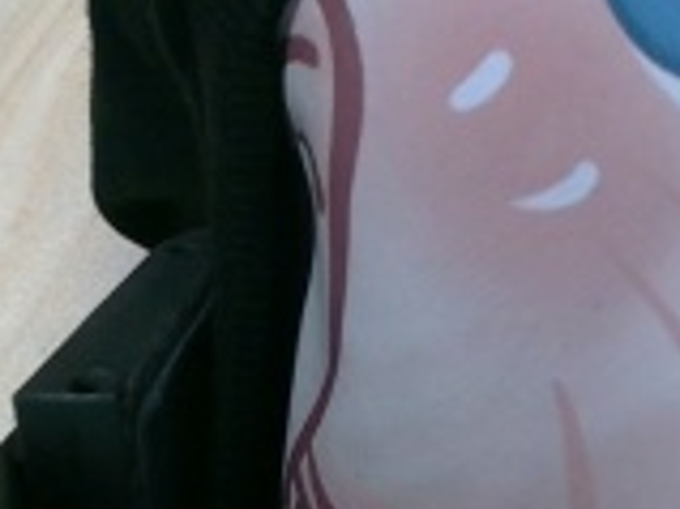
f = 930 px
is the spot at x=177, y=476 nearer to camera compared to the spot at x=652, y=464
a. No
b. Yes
a
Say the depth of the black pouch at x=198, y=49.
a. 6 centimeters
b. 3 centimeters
a
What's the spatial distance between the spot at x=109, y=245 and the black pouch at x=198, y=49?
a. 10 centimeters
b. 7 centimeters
a
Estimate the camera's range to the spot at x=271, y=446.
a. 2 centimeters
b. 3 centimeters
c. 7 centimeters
c
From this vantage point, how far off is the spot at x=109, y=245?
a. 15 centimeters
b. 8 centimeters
a
